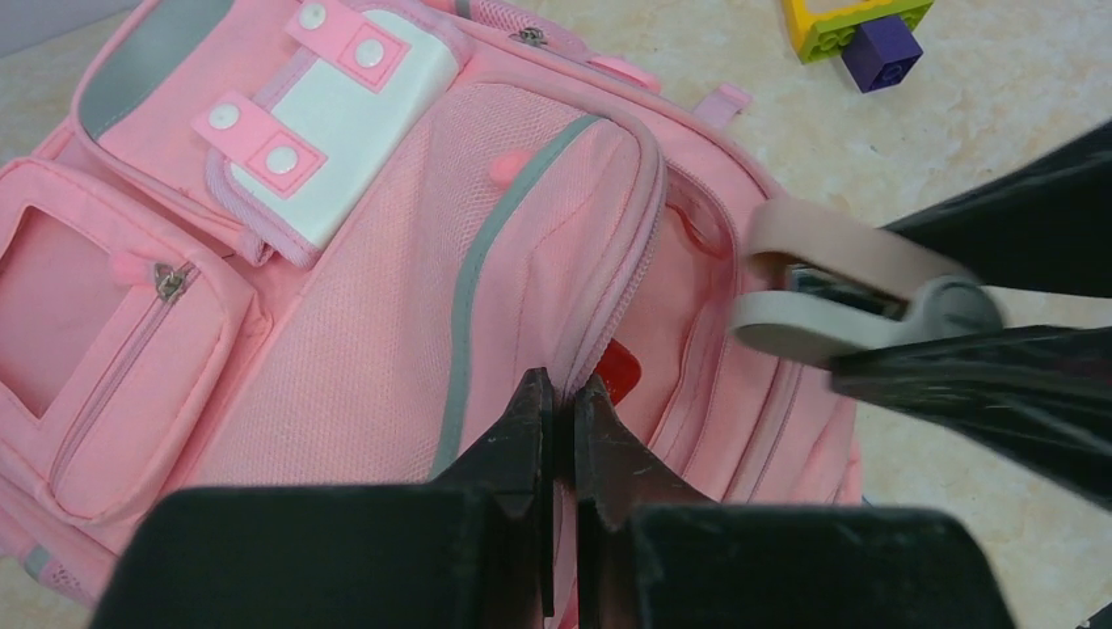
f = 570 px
Tell me if the pink buckle at (241, 130) would slide into a 0.012 m opening without touching the sides. Yes or no?
Answer: no
Depth estimate for the pink buckle at (241, 130), please.
Answer: 0.232 m
